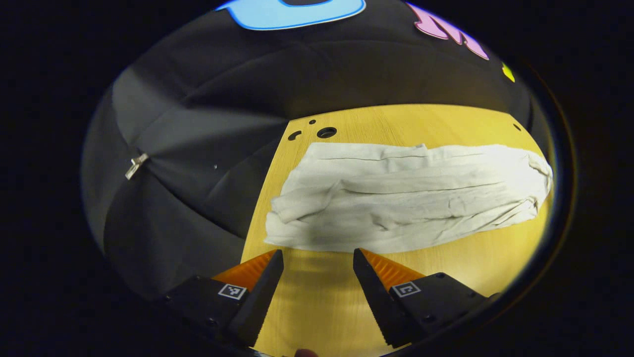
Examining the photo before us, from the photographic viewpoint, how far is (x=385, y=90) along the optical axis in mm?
370

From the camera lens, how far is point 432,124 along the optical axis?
33.4 centimetres

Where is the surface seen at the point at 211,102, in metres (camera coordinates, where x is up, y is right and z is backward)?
(0.250, -0.296, -0.319)

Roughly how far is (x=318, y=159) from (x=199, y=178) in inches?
17.44

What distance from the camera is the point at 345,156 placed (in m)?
0.32

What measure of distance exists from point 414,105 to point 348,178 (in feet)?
1.41

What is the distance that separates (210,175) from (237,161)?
12.2 centimetres

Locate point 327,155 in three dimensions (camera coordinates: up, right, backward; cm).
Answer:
(6.3, 2.3, -33.7)

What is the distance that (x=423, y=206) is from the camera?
0.19m

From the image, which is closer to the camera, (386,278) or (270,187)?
(386,278)

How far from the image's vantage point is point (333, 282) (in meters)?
0.17

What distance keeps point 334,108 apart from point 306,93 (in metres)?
0.12

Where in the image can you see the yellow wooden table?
[317, 307]

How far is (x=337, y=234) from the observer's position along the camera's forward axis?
0.683 ft

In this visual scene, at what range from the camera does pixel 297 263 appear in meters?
0.20

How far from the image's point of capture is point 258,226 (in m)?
0.27

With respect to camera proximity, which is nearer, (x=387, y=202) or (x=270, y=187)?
(x=387, y=202)

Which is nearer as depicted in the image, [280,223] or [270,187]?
[280,223]
